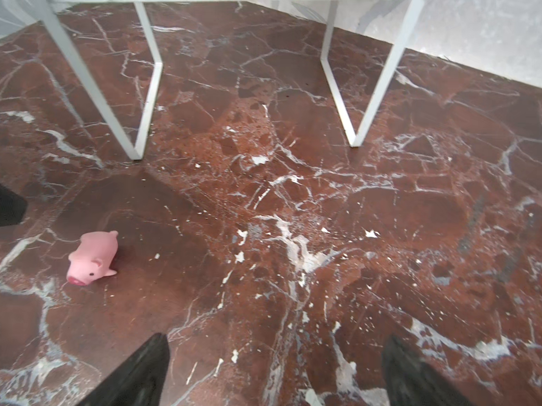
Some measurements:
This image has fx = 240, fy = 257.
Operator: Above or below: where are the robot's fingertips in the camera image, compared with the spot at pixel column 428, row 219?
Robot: below
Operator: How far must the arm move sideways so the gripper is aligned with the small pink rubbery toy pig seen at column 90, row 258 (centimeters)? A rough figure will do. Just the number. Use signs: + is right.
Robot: -16
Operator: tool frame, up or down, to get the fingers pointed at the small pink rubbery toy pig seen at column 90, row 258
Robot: down
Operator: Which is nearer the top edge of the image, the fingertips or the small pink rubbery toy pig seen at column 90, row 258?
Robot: the small pink rubbery toy pig seen at column 90, row 258
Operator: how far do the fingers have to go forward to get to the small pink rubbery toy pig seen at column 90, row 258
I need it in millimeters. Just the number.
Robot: 107
